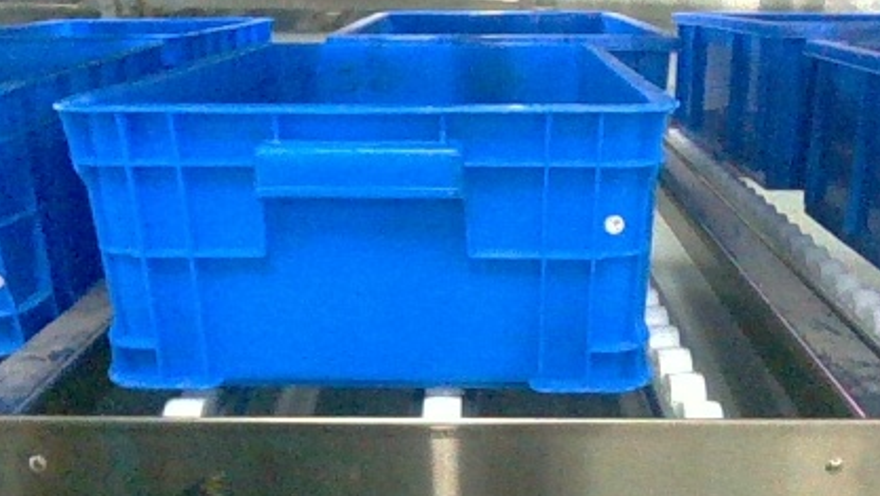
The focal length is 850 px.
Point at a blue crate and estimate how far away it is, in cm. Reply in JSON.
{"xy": [345, 210], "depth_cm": 44.3}
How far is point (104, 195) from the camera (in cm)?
44.7
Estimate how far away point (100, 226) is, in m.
0.455
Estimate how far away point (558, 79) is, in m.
0.836
